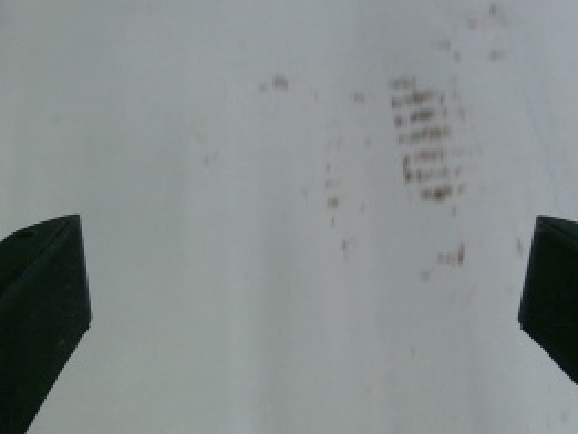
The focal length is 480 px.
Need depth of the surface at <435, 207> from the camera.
It's 25.0 centimetres away.
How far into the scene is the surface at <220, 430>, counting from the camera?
Estimated at 21.2 centimetres.
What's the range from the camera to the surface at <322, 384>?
Depth: 22.1 centimetres.
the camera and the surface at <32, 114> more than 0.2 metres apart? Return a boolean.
true
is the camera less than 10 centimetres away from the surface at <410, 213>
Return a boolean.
false
